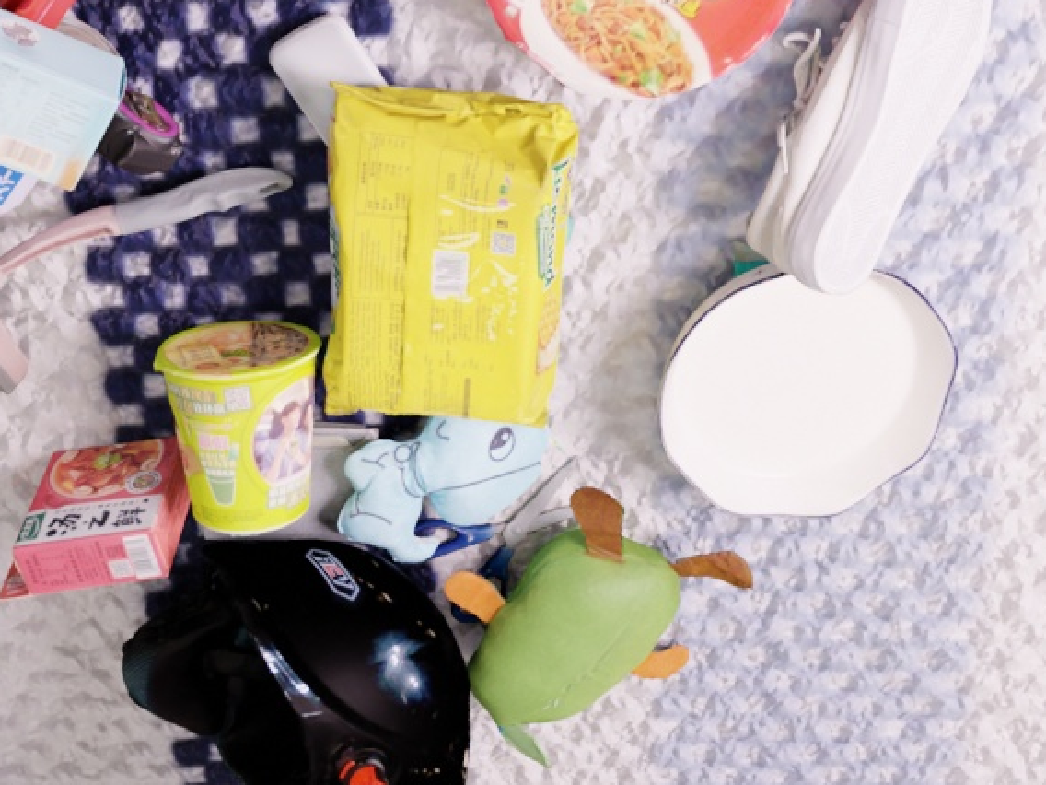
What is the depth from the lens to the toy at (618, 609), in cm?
124.2
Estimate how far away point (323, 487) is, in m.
1.21
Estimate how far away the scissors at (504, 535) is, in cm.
125.9
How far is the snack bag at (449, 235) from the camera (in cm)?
108.7
